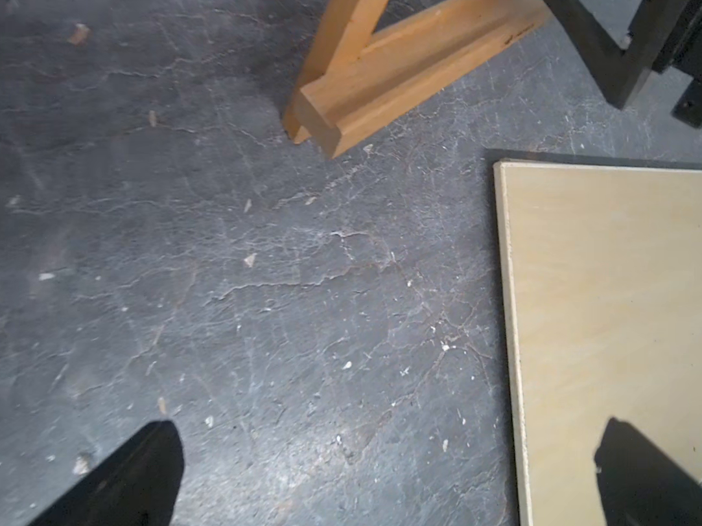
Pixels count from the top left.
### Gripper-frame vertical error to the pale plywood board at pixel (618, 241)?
11.5 cm down

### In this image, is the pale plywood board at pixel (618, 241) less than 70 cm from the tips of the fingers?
yes

